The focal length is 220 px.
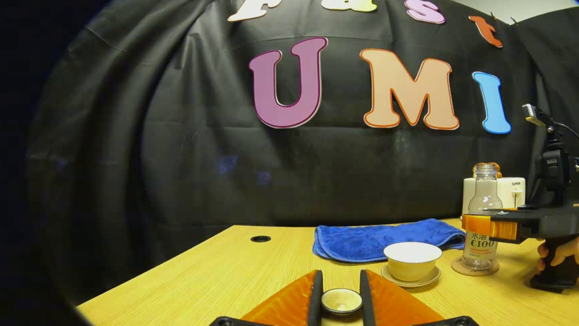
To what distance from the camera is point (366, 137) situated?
60.5cm

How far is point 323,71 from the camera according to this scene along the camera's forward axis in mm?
638

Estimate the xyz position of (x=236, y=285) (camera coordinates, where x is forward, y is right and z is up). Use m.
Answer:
(0.269, -0.092, -0.202)

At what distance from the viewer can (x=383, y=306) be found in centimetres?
8.7

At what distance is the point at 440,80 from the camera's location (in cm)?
56.5

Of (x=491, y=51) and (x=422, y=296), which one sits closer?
(x=422, y=296)

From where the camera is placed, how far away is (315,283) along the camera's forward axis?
0.128 m

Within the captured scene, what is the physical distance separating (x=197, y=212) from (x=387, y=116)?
2.305 feet

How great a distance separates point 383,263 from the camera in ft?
1.032

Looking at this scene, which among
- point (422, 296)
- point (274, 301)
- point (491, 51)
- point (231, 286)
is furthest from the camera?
point (491, 51)

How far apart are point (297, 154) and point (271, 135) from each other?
0.105 metres

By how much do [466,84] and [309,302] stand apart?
880mm

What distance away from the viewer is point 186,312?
0.182 metres

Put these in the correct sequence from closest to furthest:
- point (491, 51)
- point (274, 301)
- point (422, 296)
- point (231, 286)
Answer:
point (274, 301) → point (422, 296) → point (231, 286) → point (491, 51)

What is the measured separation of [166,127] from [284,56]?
18.98 inches

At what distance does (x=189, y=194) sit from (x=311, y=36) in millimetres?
743

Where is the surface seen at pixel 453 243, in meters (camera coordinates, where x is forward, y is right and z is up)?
(0.323, 0.333, -0.192)

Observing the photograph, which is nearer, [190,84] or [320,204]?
[320,204]

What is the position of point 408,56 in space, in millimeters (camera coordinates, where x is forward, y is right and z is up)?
(594, 390, 447)

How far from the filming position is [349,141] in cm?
61.5

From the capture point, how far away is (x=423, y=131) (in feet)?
1.877

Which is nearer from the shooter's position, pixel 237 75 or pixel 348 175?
pixel 348 175

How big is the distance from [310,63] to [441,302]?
732mm
